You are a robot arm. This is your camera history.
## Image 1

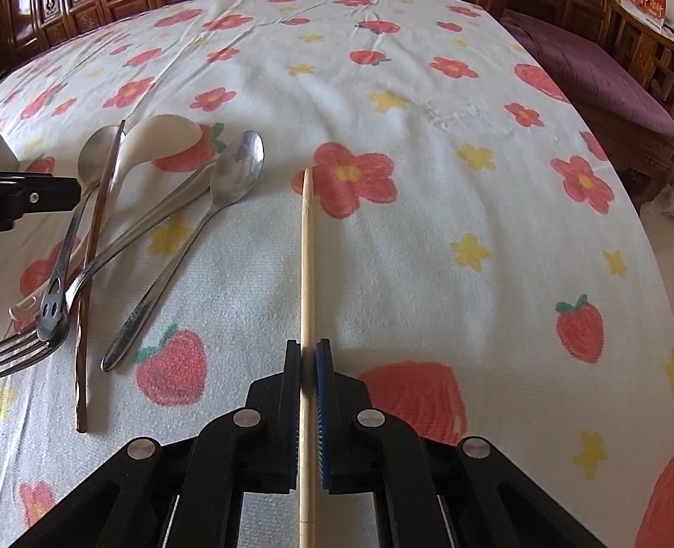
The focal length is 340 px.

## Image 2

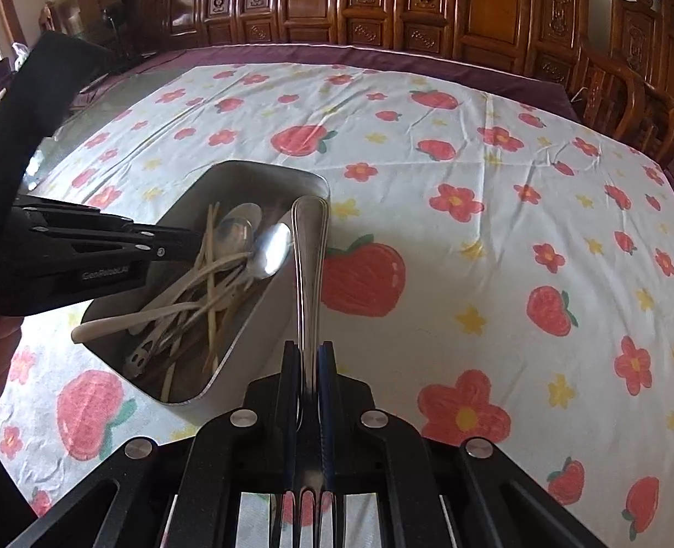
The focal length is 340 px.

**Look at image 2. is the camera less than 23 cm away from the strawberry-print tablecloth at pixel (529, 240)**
nope

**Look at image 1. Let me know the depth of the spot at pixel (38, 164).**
20 cm

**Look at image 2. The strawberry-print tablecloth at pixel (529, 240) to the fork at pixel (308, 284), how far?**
25 cm

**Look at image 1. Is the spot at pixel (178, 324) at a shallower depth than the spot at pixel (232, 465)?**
nope

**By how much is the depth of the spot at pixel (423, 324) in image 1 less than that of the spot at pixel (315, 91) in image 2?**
37 cm

